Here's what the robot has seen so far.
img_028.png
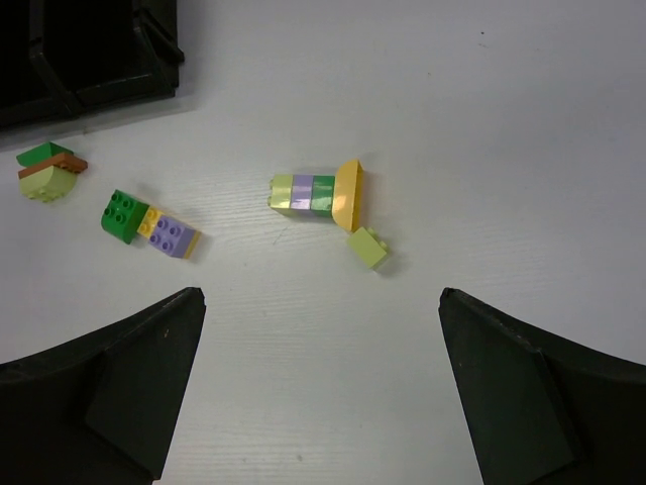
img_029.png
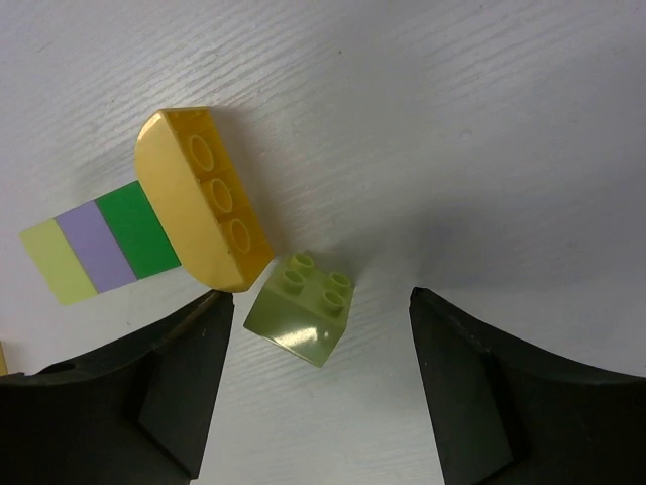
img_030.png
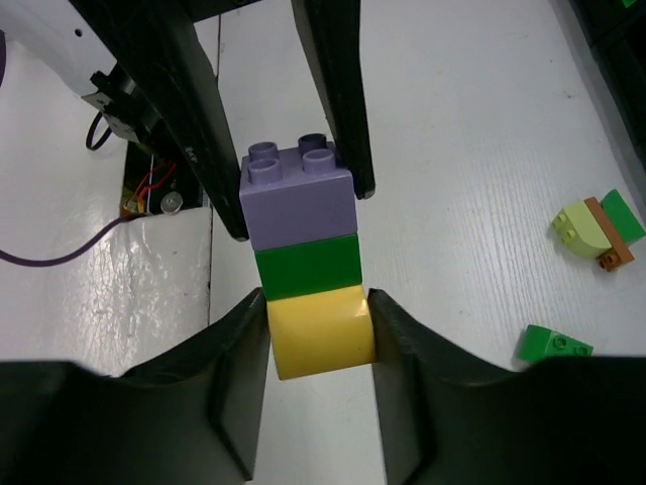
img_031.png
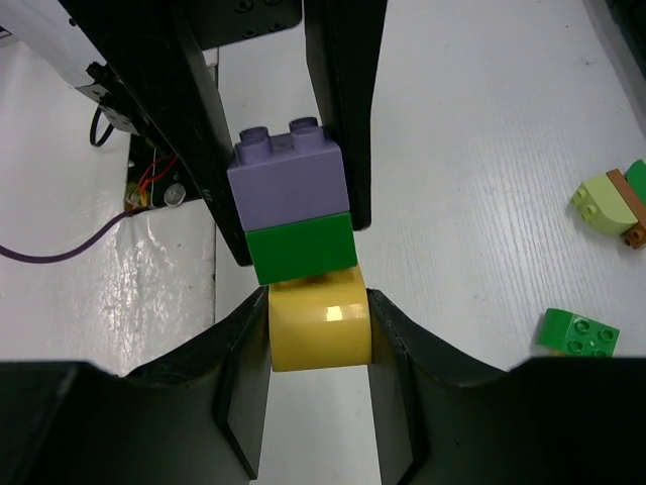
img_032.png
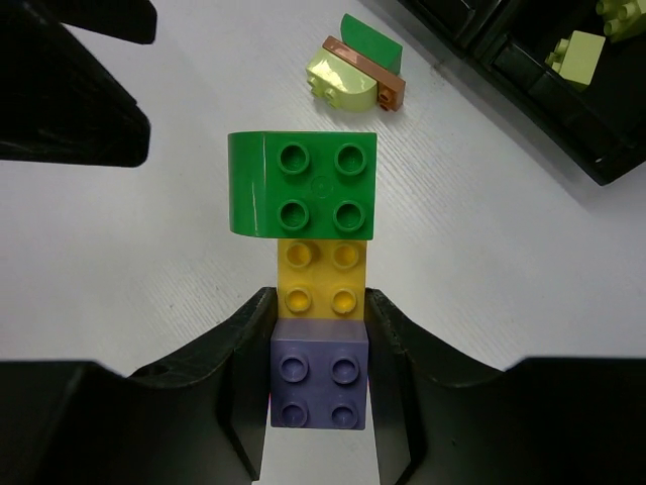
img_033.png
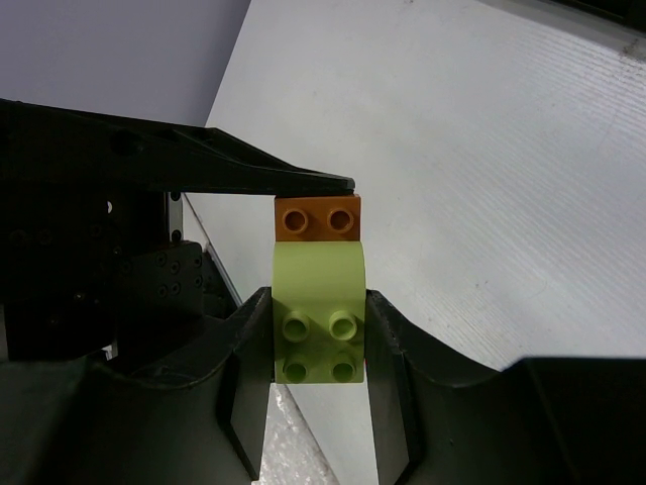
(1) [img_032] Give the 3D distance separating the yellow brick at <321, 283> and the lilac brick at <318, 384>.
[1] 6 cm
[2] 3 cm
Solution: 2
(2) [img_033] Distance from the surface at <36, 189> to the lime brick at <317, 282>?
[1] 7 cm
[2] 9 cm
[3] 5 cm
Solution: 2
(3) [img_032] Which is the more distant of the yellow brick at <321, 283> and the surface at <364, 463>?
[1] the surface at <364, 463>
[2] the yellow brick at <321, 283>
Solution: 1
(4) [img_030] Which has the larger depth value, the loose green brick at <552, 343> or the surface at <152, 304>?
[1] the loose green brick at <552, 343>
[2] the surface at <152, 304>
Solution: 2
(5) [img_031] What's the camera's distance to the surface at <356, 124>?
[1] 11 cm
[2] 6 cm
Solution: 1
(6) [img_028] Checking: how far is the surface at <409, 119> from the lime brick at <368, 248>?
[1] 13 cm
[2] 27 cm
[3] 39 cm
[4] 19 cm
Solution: 1
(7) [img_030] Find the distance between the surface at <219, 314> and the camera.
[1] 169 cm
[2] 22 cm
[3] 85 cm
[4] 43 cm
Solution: 4
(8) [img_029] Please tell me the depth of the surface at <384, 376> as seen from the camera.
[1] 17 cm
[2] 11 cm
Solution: 1
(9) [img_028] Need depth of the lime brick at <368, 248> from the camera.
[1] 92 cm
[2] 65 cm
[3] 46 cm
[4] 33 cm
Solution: 4
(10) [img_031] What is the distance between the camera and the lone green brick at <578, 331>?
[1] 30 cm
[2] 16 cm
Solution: 1
